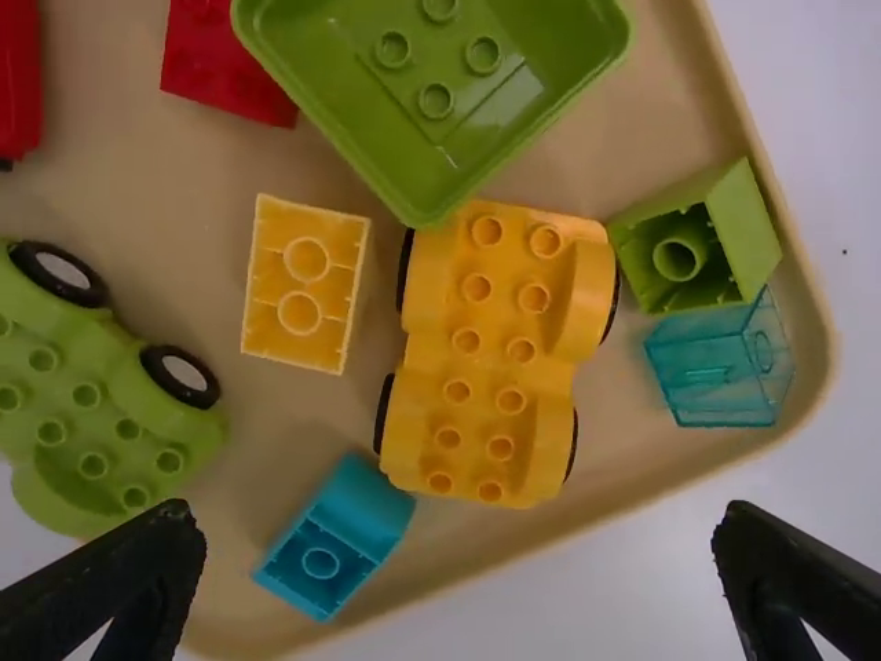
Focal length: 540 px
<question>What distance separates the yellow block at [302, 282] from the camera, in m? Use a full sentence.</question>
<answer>The distance between the lens and the yellow block at [302, 282] is 0.159 meters.</answer>
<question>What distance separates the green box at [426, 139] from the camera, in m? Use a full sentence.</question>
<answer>The distance between the lens and the green box at [426, 139] is 0.146 meters.</answer>
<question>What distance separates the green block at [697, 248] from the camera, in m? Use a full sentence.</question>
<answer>The distance between the lens and the green block at [697, 248] is 0.146 meters.</answer>
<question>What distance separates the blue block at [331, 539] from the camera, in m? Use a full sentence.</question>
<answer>The distance between the lens and the blue block at [331, 539] is 0.185 meters.</answer>
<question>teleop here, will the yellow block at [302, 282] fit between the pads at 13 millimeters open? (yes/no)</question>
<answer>no</answer>
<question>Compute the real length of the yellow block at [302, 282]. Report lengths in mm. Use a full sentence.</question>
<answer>At its longest, the yellow block at [302, 282] measures roughly 47 millimeters.</answer>
